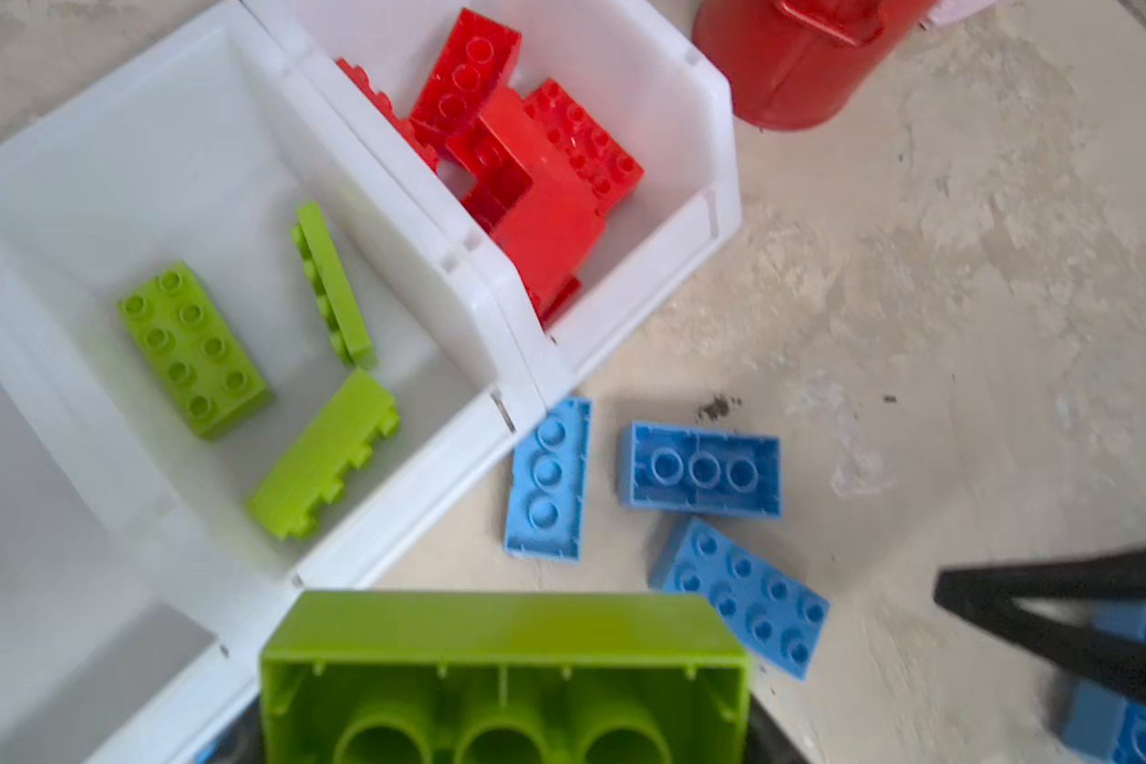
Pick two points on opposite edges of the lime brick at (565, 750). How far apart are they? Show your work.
Real span ≈ 6.4 cm
Opposite edges: (263, 732), (741, 762)
Span in pixels = sqrt((741 - 263)^2 + (762 - 732)^2) = 479 px
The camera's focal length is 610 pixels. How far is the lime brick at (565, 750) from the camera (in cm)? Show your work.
Depth = focal length * real span / span in pixels = 610 * 6.4 / 479 = 8.2 cm
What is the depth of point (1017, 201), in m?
0.324
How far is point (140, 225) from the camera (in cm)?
25.8
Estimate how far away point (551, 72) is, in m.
0.293
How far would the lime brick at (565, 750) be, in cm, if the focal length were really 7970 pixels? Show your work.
Depth = focal length * real span / span in pixels = 7970 * 6.4 / 479 = 106.5 cm
